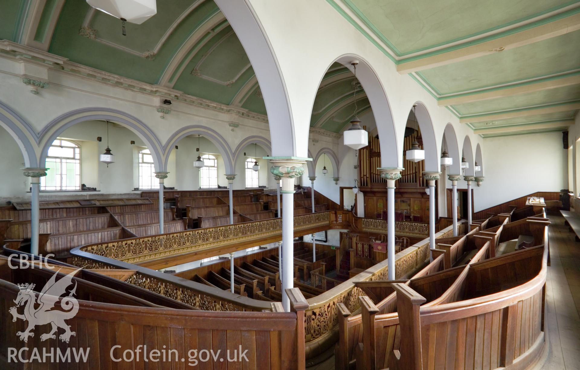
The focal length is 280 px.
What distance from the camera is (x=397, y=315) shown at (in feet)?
8.22

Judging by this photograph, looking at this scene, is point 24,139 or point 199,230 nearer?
point 24,139

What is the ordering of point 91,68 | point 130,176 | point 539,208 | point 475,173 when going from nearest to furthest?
1. point 91,68
2. point 539,208
3. point 130,176
4. point 475,173

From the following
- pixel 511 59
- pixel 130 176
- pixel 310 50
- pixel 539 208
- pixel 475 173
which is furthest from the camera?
pixel 475 173

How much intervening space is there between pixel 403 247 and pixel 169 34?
10.7 m

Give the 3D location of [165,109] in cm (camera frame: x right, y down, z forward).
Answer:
(-382, -230, 855)

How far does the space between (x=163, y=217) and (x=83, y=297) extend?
7208mm

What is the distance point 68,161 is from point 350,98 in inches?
475

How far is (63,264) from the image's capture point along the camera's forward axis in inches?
146

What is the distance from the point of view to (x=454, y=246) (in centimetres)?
596

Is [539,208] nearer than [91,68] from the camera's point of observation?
No

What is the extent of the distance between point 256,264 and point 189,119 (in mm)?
7125

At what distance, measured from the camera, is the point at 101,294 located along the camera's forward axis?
100 inches

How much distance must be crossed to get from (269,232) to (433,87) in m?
6.87

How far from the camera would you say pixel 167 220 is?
32.0ft

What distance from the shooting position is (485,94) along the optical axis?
741 centimetres

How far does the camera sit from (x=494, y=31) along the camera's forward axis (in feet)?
15.0

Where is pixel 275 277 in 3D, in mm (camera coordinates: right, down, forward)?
(-544, 3431, 10383)

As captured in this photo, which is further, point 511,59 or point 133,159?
point 133,159

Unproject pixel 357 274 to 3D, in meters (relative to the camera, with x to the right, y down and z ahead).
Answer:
(1.26, 1.67, 5.20)

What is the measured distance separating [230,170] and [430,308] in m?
9.39

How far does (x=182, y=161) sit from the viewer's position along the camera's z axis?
13641 millimetres

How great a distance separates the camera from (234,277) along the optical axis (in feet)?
34.8
